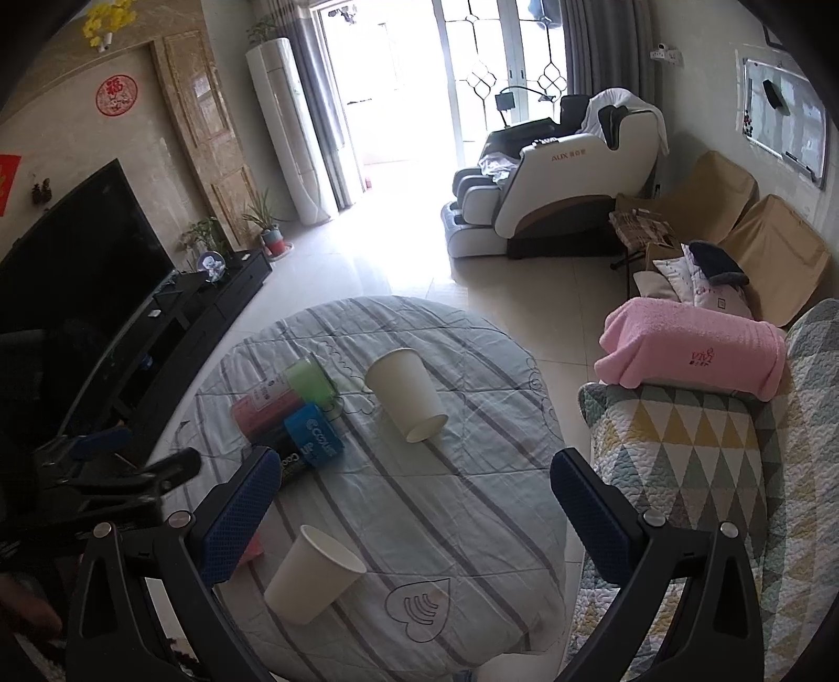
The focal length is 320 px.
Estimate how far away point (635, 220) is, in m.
1.220
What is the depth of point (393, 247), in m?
2.001
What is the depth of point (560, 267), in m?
1.636
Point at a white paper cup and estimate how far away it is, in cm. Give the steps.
Position in the image: (397, 377)
Endpoints: (383, 355), (437, 432)
Apparent size = √((437 − 383)² + (432 − 355)²) = 94 px
Real size ≈ 10.2 cm
Depth = focal length × real size ÷ apparent size = 320 × 10.2 ÷ 94 = 34.7 cm
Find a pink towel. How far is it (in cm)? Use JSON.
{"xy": [662, 339], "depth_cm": 57.3}
